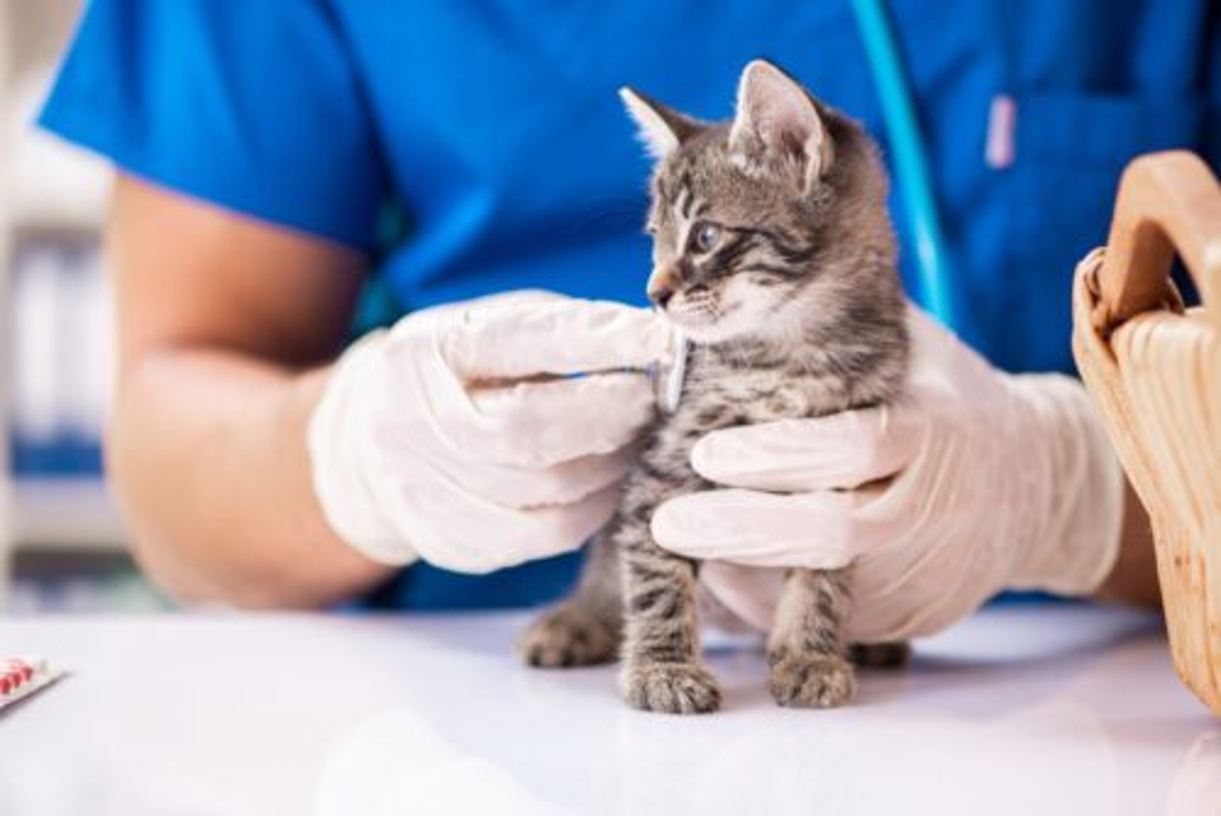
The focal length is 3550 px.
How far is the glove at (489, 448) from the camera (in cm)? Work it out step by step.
Endpoints: (311, 416), (650, 416)
Actual size ≈ 10.3 cm
Size in pixels = 650 - 311 = 339 px
Distance = focal length * actual size / size in pixels = 3550 * 10.3 / 339 = 107.9 cm
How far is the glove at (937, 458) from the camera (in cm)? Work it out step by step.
Endpoints: (652, 518), (1124, 515)
Actual size ≈ 14.4 cm
Size in pixels = sqrt((1124 - 652)^2 + (518 - 515)^2) = 472 px
Distance = focal length * actual size / size in pixels = 3550 * 14.4 / 472 = 108.3 cm
